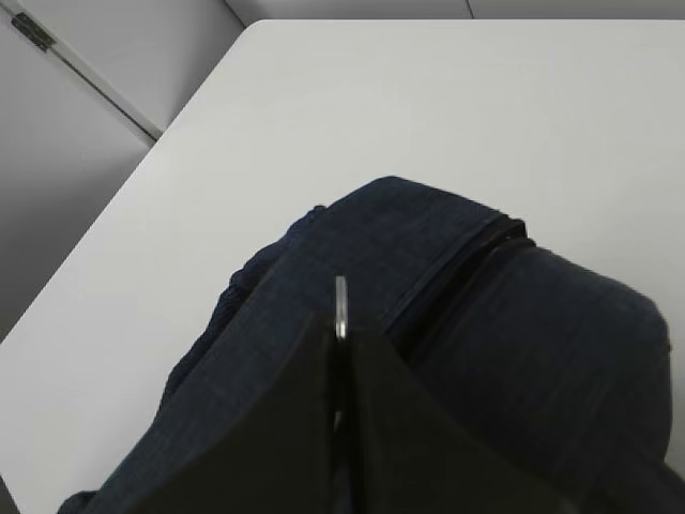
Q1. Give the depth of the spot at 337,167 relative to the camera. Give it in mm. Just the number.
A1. 515

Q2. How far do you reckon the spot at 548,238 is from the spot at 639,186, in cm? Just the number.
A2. 6.6

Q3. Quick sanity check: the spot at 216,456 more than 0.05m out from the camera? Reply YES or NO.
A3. YES

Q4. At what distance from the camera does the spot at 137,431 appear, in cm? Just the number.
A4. 46.3

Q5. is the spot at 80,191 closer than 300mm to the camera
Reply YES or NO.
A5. NO

